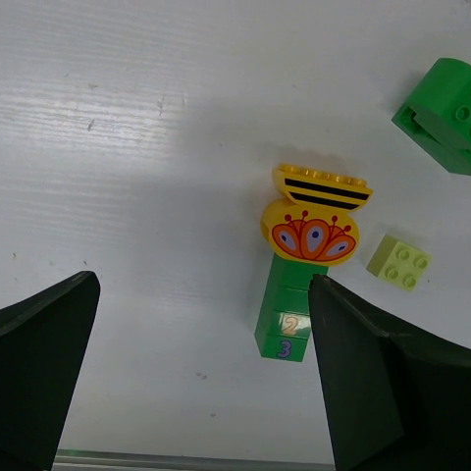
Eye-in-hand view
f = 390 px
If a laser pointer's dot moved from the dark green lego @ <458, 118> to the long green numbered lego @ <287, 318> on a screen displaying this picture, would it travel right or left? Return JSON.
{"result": "left"}
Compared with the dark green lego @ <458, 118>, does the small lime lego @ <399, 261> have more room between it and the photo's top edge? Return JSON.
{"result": "yes"}
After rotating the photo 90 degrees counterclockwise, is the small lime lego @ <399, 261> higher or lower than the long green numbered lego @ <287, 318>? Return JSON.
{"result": "higher"}
